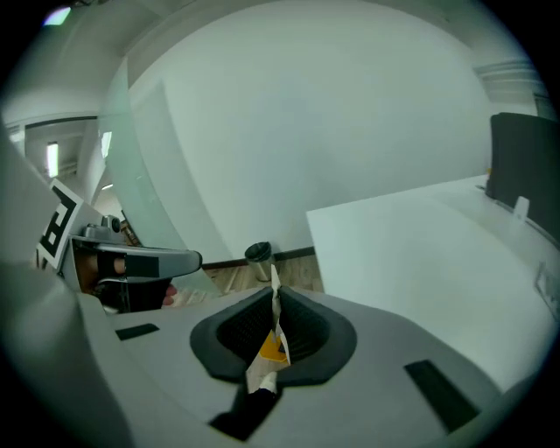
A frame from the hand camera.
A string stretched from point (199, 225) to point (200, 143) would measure 31.2 in.
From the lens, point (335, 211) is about 14.0 in away.
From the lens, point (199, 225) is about 49.9 in away.
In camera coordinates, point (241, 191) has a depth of 42.4 in.
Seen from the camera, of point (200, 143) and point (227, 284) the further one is point (227, 284).
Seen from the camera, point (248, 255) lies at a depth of 46.0 in.
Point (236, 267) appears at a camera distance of 56.7 in.
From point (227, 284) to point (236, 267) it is 9.8 in.
